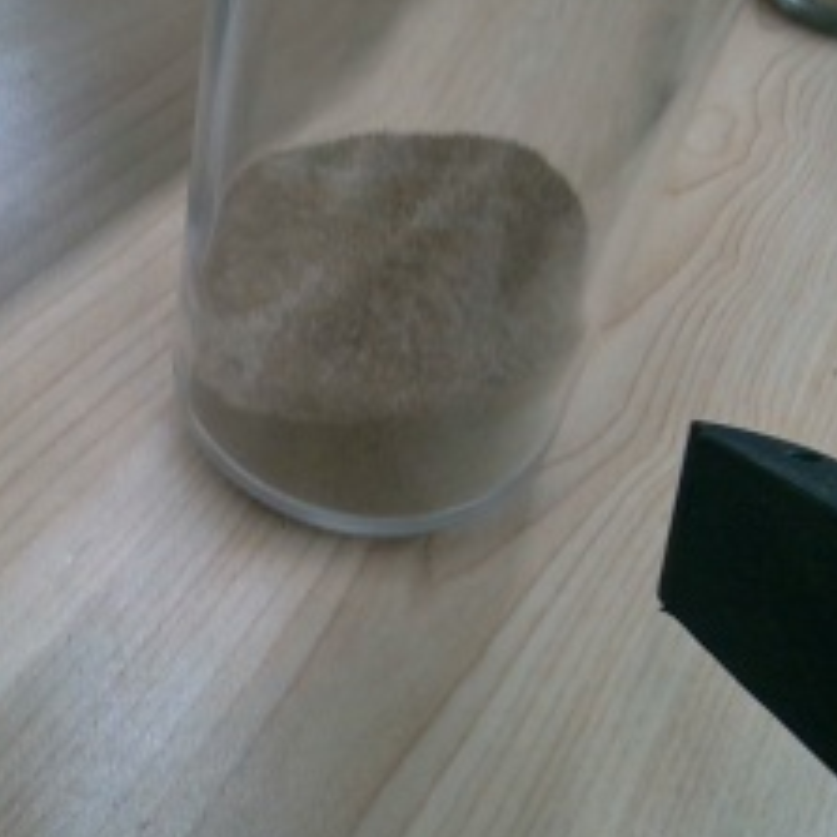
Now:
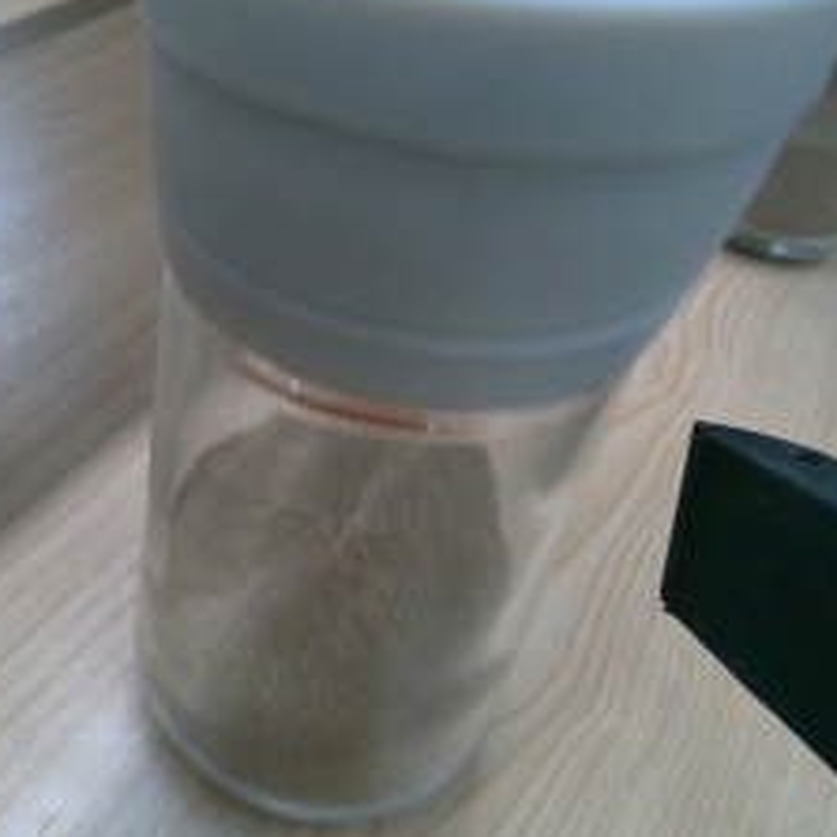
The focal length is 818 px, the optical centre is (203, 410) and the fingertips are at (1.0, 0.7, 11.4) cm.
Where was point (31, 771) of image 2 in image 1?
[65, 500]
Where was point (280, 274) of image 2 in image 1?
out of view
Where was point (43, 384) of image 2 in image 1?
[66, 150]
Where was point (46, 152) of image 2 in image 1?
out of view
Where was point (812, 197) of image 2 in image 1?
out of view
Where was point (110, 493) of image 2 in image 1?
[141, 250]
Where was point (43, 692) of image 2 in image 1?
[75, 429]
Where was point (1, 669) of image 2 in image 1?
[30, 410]
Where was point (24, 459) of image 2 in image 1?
[47, 219]
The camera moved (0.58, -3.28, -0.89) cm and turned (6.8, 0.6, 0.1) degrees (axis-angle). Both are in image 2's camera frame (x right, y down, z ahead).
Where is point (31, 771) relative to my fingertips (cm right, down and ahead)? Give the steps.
In image 1: (65, 500)
Lens distortion: small
With the camera's turn undone = (65, 500) rotated by (-6.8, -0.6, -0.1) degrees = (53, 601)
Shift in y = 601 - 771 = -170 px
Pixels from centre = 601 - 410 = 191 px
Depth = (focal length · move down - pixels from centre · move ahead) / shift = (818 · (-3.28) - 191 · (-0.89)) / (-170) = (-2683.04 - (-169.99)) / (-170) = -2513.05 / (-170) = 14.8 cm
Right of the camera = (x - centre x) · depth / focal length = (31 - 203) · 14.8 / 818 = -3.1 cm
Down from the camera = (y - centre y) · depth / focal length = (771 - 410) · 14.8 / 818 = 6.5 cm
Offset = (right, down, depth) - fingertips = (-3.1, 6.5, 14.8) - (1.0, 0.7, 11.4) = (-4.1, 5.8, 3.4) cm
Between the fingers? no
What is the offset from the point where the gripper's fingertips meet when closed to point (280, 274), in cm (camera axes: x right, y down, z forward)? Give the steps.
In image 1: out of view, so can't triangulate
Estimated depth ≈ 7.9 cm
Right of the camera = (x - centre x) · depth / focal length = (280 - 203) · 7.9 / 818 = 0.7 cm
Down from the camera = (y - centre y) · depth / focal length = (274 - 410) · 7.9 / 818 = -1.3 cm
Offset = (right, down, depth) - fingertips = (0.7, -1.3, 7.9) - (1.0, 0.7, 11.4) = (-0.3, -2.0, -3.5) cm
Between the fingers? no
